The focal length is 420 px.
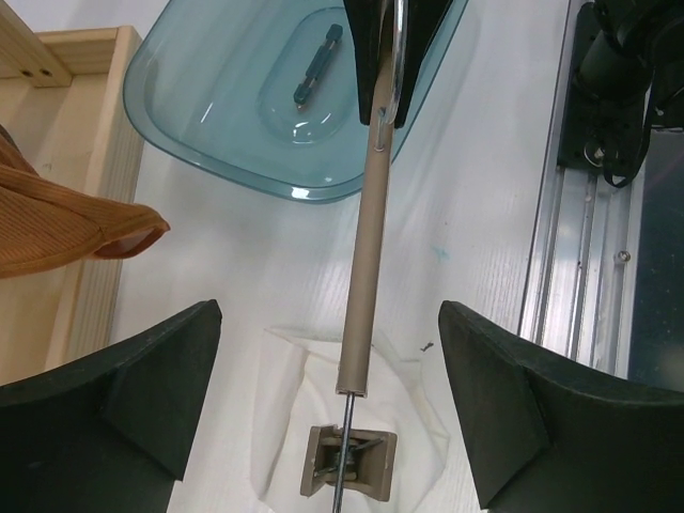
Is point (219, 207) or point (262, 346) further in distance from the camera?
point (219, 207)

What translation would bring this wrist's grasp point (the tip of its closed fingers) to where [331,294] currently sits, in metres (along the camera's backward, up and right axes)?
(-0.230, -0.013, -0.006)

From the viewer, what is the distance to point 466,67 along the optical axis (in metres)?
0.441

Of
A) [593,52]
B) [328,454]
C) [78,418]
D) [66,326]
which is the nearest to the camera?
[78,418]

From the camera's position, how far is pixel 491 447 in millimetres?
100

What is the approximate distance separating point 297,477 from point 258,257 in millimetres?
194

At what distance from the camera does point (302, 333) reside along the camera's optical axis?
37.1 centimetres

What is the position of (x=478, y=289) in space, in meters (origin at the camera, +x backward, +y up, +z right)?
(-0.369, -0.023, 0.118)

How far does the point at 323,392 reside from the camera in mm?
354

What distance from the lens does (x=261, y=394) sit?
1.173 feet

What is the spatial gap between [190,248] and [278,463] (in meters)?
0.212

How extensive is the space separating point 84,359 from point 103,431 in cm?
2.1

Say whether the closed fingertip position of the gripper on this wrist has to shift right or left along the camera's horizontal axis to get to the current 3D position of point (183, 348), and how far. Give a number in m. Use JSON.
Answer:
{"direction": "left", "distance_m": 0.040}

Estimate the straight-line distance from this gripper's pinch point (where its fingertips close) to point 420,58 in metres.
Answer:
0.107

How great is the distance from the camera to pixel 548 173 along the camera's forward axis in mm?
396

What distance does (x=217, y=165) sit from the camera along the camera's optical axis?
0.332 metres

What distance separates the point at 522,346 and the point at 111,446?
9.1 cm

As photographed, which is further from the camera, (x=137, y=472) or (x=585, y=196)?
(x=585, y=196)

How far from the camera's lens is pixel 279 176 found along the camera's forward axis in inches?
16.40

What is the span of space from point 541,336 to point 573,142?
187 millimetres

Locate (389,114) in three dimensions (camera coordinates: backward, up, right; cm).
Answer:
(-16.5, 5.8, 1.8)

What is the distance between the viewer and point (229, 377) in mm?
364

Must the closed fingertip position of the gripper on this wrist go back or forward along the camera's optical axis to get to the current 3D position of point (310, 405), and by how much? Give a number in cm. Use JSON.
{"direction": "forward", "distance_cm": 20.2}

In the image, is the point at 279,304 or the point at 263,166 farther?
the point at 263,166

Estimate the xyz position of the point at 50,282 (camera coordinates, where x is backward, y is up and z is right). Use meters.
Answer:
(-0.400, -0.019, -0.285)

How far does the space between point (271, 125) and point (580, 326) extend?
35.0 cm

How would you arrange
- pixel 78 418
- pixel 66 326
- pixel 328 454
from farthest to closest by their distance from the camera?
pixel 66 326, pixel 328 454, pixel 78 418
